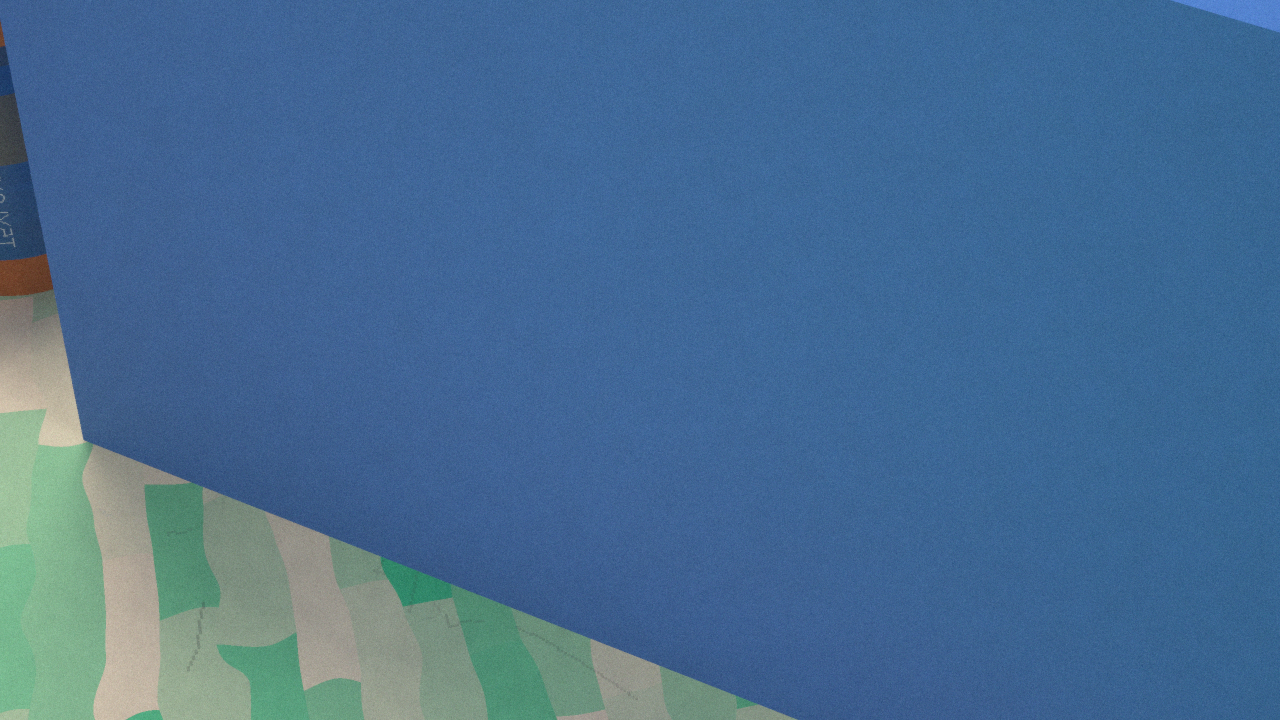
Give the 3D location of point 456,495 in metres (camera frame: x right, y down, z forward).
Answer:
(-0.048, 0.035, 0.362)

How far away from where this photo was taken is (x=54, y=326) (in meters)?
0.437

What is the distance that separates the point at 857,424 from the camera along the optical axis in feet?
0.980

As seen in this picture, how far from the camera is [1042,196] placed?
0.818 feet

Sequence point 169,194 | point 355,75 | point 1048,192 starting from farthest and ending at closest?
1. point 169,194
2. point 355,75
3. point 1048,192

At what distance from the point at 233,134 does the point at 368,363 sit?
65 mm

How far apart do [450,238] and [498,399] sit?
0.046m

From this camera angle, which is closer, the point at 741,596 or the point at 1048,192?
the point at 1048,192

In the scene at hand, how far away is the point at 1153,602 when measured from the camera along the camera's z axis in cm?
30.2

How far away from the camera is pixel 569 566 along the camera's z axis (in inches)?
14.36

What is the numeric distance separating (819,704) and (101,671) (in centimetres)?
18.5

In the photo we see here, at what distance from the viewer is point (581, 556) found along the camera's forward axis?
1.182 ft

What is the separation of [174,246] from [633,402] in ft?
0.392

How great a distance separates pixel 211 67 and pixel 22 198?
0.510ft

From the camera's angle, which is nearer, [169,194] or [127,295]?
[169,194]

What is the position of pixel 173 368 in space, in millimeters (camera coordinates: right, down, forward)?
(-124, 2, 370)

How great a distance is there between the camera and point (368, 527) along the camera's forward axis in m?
0.385

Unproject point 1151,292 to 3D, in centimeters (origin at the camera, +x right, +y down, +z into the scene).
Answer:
(9.3, -1.2, 25.4)

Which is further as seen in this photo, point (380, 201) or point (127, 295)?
point (127, 295)

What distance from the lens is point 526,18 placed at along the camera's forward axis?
0.863 feet

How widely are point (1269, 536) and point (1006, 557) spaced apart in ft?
0.178

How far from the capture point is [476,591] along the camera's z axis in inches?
15.21

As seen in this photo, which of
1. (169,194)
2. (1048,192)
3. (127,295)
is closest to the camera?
(1048,192)
